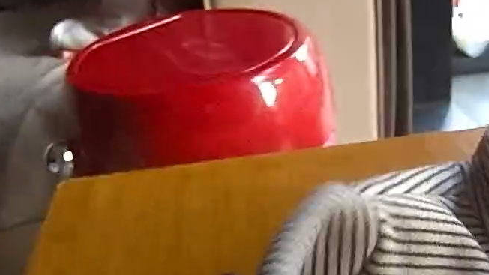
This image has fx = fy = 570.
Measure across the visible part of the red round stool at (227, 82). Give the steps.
True span ≈ 22.0 cm
Edges: (74, 101), (326, 70)
Apparent span = √((326 − 74)² + (101 − 70)²) = 254 px
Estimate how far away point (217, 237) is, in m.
0.301
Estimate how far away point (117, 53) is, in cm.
50.6
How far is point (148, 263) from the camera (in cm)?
28.8
